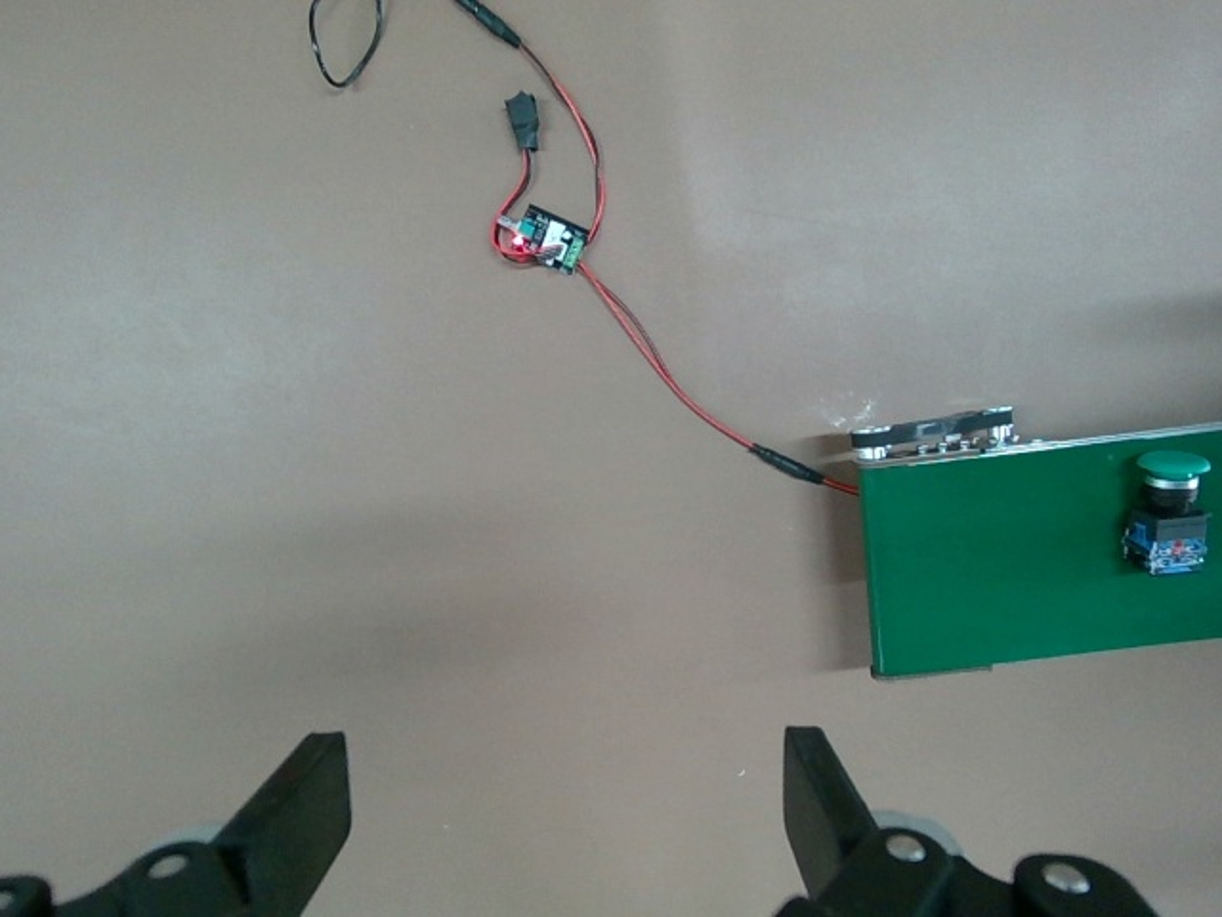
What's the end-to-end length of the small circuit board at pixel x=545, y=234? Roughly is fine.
About 50 millimeters

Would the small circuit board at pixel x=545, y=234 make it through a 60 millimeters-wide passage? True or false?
True

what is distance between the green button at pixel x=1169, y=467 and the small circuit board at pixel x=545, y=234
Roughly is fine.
About 451 millimeters

